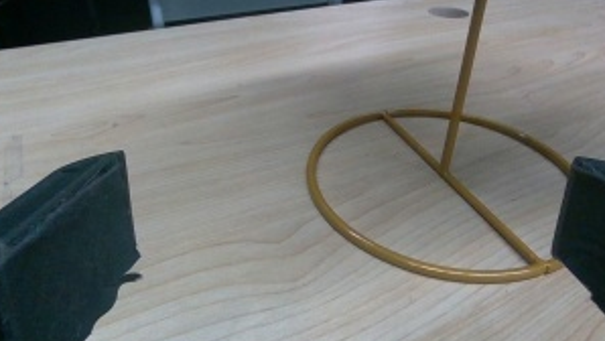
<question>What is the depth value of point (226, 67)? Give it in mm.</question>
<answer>~397 mm</answer>
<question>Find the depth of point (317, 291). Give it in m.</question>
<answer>~0.195 m</answer>
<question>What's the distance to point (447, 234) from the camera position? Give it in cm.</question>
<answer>~22.2 cm</answer>
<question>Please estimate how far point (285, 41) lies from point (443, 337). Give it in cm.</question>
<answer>~35.0 cm</answer>
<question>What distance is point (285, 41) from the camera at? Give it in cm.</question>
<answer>~45.4 cm</answer>
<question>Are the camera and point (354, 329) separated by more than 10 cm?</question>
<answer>Yes</answer>
